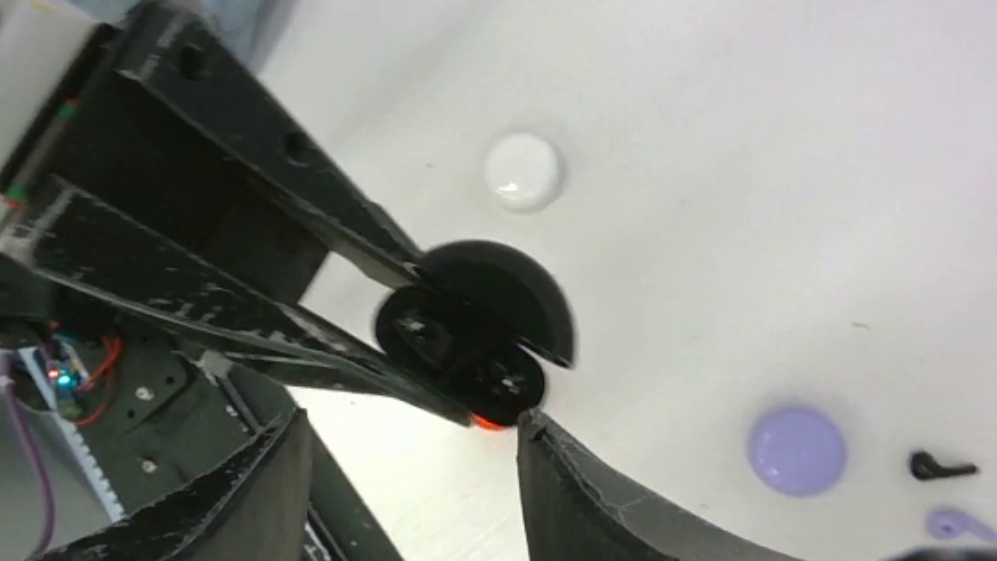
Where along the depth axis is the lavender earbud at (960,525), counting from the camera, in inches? 14.6 inches
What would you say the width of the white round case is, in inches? 2.0 inches
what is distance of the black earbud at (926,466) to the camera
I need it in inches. 14.9 inches
